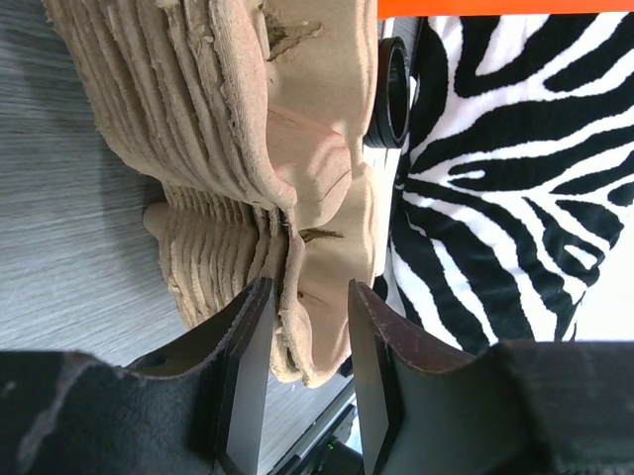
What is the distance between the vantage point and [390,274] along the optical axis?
552 millimetres

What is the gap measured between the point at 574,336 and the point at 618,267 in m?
0.131

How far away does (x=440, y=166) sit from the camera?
0.498 meters

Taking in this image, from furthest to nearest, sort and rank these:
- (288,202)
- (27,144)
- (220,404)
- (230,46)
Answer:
(27,144) > (288,202) > (230,46) > (220,404)

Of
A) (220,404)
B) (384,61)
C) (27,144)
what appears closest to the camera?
(220,404)

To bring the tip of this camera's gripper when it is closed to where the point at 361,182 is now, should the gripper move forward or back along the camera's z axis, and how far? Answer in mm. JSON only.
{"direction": "forward", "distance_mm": 58}

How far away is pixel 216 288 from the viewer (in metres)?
0.161

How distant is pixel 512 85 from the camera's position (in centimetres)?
45.5

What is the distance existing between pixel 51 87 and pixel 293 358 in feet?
0.505

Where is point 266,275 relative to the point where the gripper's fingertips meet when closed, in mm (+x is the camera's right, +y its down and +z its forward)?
(-17, -4, 3)

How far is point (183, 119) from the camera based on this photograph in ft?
0.386

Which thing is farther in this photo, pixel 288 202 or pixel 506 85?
pixel 506 85

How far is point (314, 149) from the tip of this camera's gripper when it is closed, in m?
0.053

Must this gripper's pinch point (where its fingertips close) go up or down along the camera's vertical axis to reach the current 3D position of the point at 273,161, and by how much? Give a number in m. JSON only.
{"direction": "up", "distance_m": 0.047}

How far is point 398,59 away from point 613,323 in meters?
0.561

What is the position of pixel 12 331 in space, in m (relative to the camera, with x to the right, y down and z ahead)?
(-0.136, 0.041, 0.171)

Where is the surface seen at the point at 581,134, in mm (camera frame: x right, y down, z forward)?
(313, -126, 457)

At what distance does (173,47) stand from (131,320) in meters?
0.169

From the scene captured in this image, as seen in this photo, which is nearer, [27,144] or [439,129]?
[27,144]

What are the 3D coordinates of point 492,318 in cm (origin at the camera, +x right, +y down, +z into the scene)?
(23.8, 10.7, 52.6)

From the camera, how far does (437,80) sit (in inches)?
19.09

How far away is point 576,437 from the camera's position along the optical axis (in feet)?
0.097

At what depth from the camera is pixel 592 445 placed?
0.029 meters

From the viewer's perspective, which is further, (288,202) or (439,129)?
(439,129)

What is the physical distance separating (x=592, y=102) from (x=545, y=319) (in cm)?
28.8

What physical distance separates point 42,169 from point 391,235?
43.8 cm

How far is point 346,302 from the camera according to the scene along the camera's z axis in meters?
0.233
